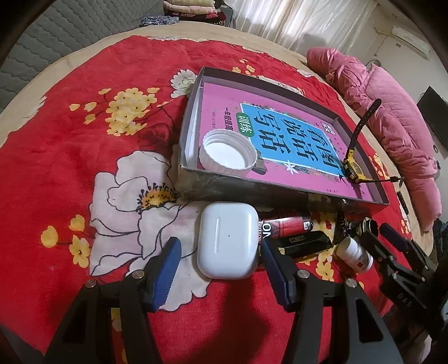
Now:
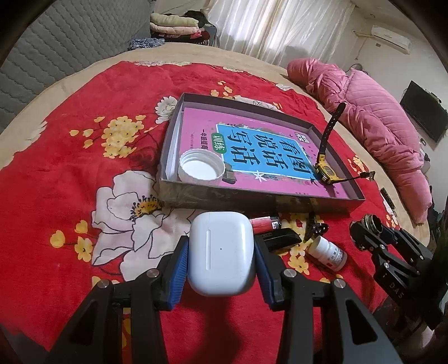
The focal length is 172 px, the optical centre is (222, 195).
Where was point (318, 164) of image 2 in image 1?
[347, 160]
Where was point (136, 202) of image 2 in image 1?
[144, 189]
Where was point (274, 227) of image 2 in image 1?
[306, 228]
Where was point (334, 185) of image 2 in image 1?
[360, 184]
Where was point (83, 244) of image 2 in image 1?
[79, 245]
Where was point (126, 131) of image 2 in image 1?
[136, 105]
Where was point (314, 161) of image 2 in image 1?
[342, 156]
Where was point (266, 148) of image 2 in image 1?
[295, 135]
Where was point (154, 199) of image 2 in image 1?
[166, 189]
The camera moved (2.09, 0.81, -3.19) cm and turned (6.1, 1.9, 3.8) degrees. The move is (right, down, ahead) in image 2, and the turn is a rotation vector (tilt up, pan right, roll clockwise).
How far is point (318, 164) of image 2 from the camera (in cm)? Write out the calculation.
In image 1: (347, 160)
Lens distortion: too large to triangulate
Depth ≈ 25.4 cm
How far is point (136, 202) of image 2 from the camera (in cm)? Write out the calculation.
In image 1: (144, 189)
Lens distortion: too large to triangulate
Depth ≈ 14.9 cm
